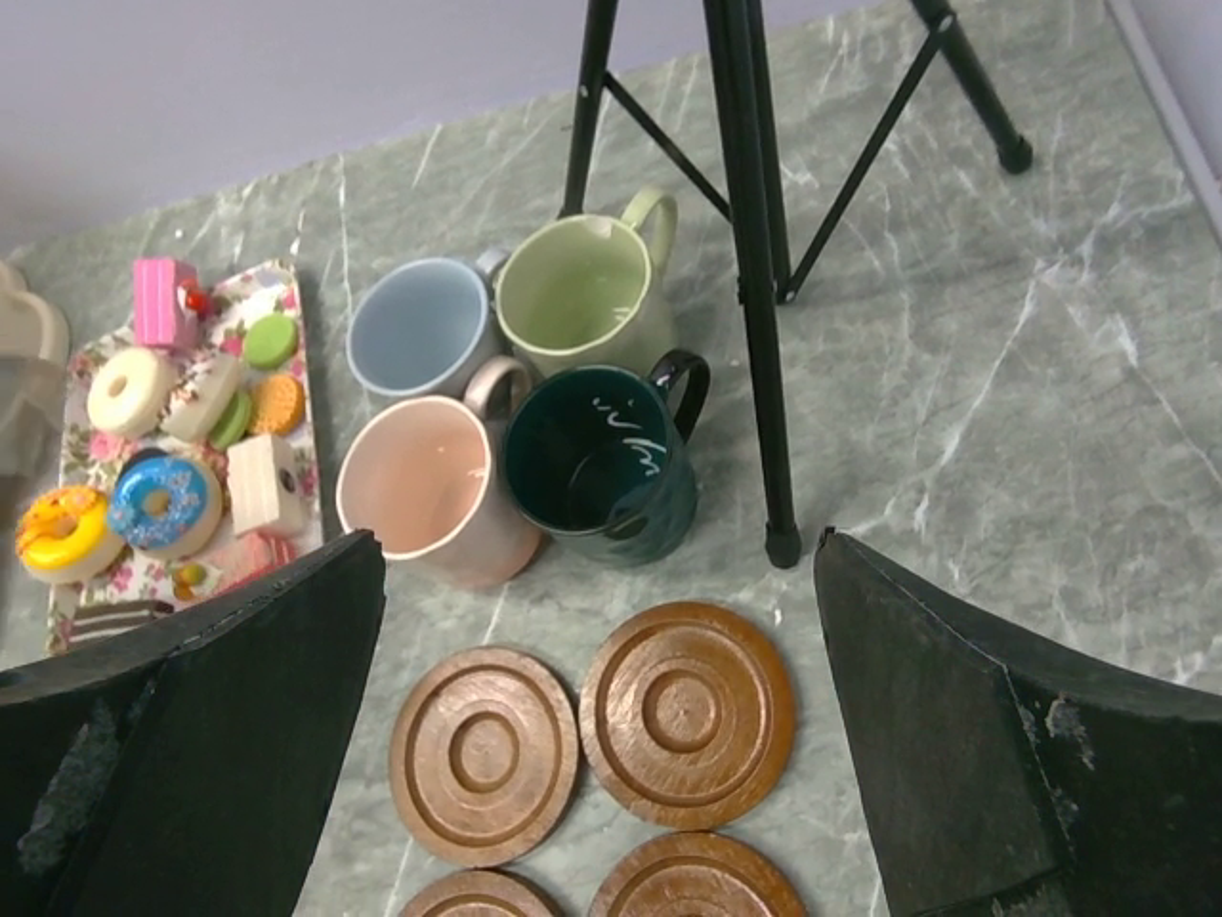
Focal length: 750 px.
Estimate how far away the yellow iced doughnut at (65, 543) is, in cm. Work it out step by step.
True size ≈ 6.6 cm
Edge pixels: (49, 494), (82, 581)
Size in the image = √((82 - 49)² + (581 - 494)²) = 93 px
Distance from the camera = focal length × true size / size in the image = 750 × 6.6 / 93 = 53.2 cm
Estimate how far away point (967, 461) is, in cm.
39.5
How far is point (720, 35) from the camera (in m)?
0.239
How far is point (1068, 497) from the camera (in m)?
0.374
